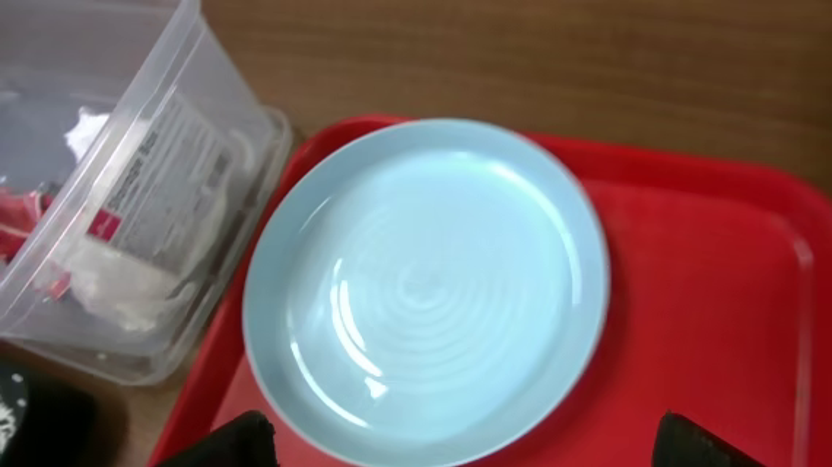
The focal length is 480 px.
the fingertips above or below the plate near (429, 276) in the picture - below
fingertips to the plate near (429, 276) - 6.5 inches
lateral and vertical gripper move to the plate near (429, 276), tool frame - left: 0.7 inches, down: 1.7 inches
